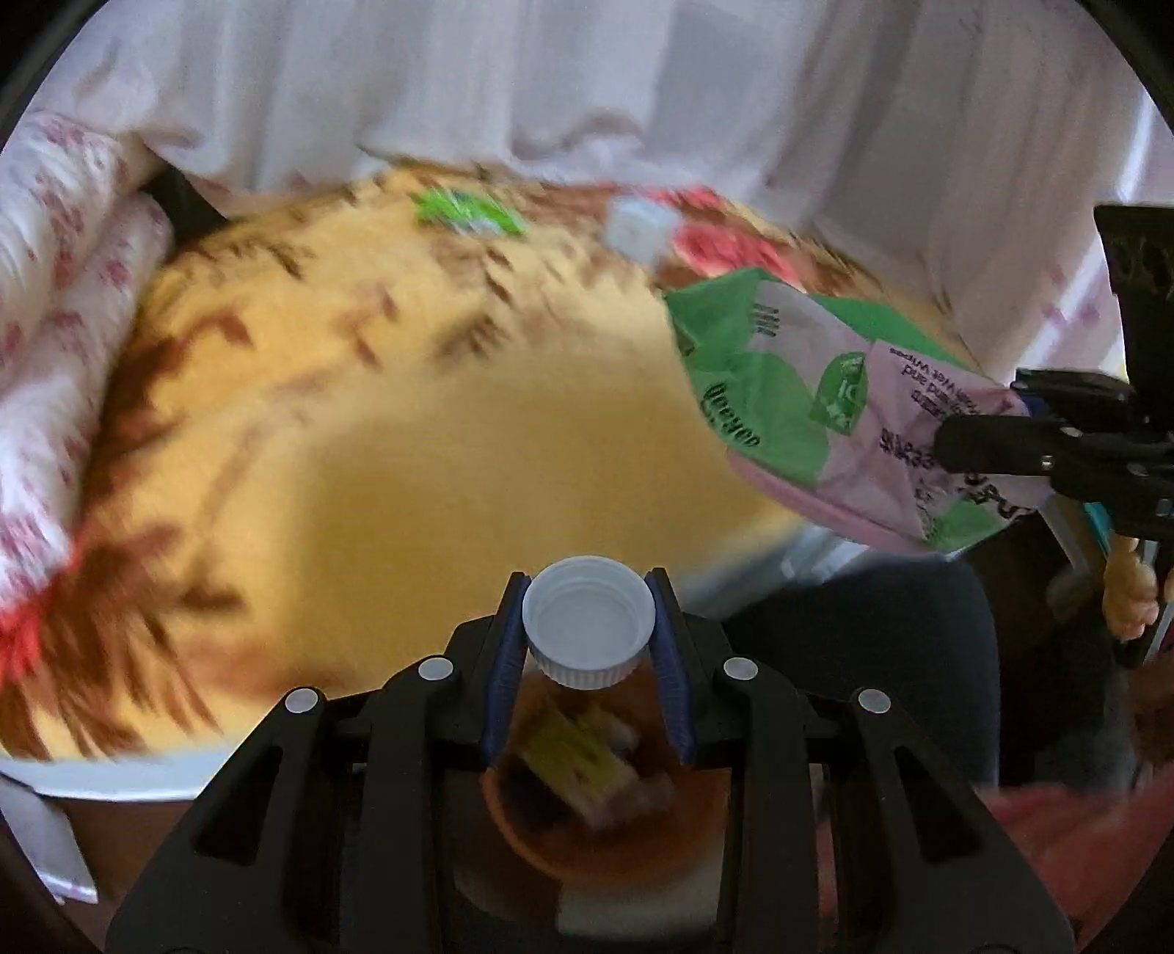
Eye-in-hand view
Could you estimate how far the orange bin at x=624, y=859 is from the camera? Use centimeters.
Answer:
I'd say 32.7 cm.
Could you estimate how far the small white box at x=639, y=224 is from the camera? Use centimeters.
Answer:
I'd say 43.8 cm.
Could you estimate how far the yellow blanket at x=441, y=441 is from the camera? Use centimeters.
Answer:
I'd say 23.1 cm.
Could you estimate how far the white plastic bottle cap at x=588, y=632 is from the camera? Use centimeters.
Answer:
I'd say 9.8 cm.
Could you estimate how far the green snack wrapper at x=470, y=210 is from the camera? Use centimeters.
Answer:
I'd say 41.9 cm.
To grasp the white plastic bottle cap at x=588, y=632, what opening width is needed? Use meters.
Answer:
About 0.030 m across.
